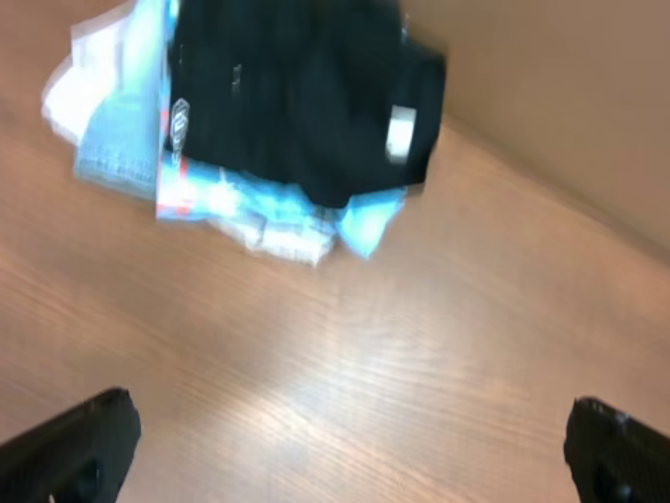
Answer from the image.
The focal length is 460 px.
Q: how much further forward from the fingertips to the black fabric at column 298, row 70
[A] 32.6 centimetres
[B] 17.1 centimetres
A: [A]
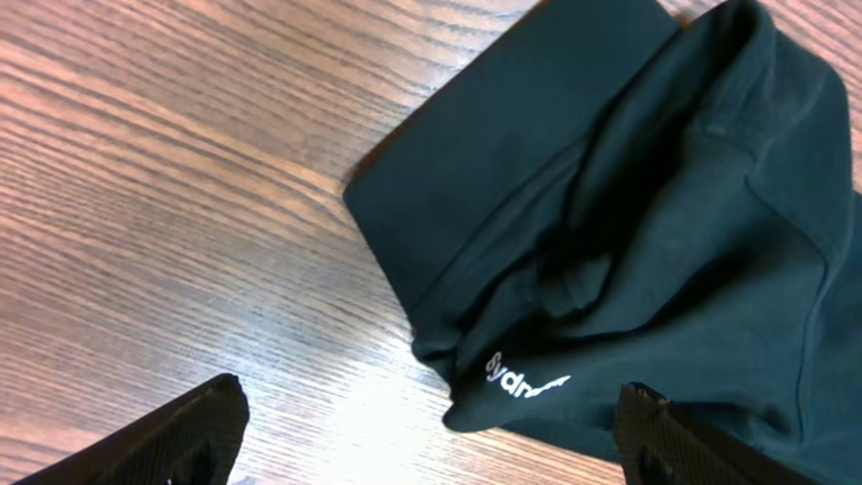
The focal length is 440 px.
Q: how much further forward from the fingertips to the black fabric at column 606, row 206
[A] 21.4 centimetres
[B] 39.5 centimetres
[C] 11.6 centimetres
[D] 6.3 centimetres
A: [C]
